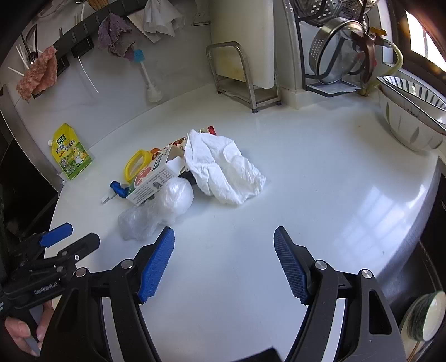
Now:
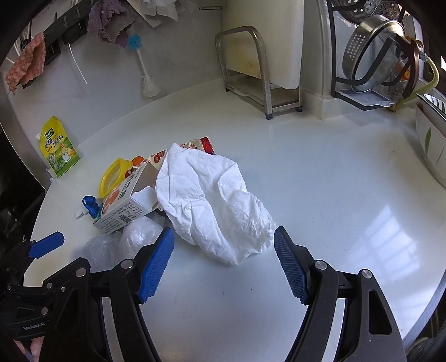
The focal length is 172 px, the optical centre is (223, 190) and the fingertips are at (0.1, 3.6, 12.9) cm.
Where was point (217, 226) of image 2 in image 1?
[225, 178]
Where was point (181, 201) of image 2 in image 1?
[200, 164]
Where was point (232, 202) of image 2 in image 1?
[233, 162]
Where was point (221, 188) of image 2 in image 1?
[225, 155]
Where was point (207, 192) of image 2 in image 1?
[216, 159]
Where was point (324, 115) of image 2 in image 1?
[298, 105]
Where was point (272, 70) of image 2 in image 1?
[253, 74]
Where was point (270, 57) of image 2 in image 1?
[251, 64]
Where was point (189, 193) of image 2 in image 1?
[205, 160]
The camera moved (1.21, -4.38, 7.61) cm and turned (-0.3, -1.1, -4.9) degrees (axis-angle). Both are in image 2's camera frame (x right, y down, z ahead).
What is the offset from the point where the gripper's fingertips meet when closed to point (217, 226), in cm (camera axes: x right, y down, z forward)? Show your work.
Same point in image 1: (225, 178)
Lens distortion: small
Corrected for the turn = (225, 178) rotated by (0.3, 1.1, 4.9) degrees = (229, 177)
Shift in y = 177 - 226 = -49 px
Pixels from centre = 177 - 190 = -13 px
Depth = (focal length * move down - pixels from centre * move ahead) / shift = (172 * (-4.38) - (-13) * 7.61) / (-49) = (-753.36 - (-98.93)) / (-49) = -654.43 / (-49) = 13.4 cm
Right of the camera = (x - centre x) * depth / focal length = (217 - 223) * 13.4 / 172 = -0.5 cm
Down from the camera = (y - centre y) * depth / focal length = (226 - 190) * 13.4 / 172 = 2.8 cm
Offset = (right, down, depth) - fingertips = (-0.5, 2.8, 13.4) - (0.1, 3.6, 12.9) = (-0.6, -0.8, 0.5) cm
Would the fingertips close on that exact spot? maybe
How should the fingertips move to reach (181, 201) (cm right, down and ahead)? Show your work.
Same point in image 1: (200, 164)
Lens distortion: small
Corrected for the turn = (200, 164) rotated by (0.3, 1.1, 4.9) degrees = (206, 161)
Shift in y = 161 - 201 = -40 px
Pixels from centre = 161 - 190 = -29 px
Depth = (focal length * move down - pixels from centre * move ahead) / shift = (172 * (-4.38) - (-29) * 7.61) / (-40) = (-753.36 - (-220.69)) / (-40) = -532.67 / (-40) = 13.3 cm
Right of the camera: about -3.4 cm
Down from the camera: about 0.9 cm
Offset = (right, down, depth) - fingertips = (-3.4, 0.9, 13.3) - (0.1, 3.6, 12.9) = (-3.5, -2.7, 0.4) cm
Would the fingertips close on that exact spot? no
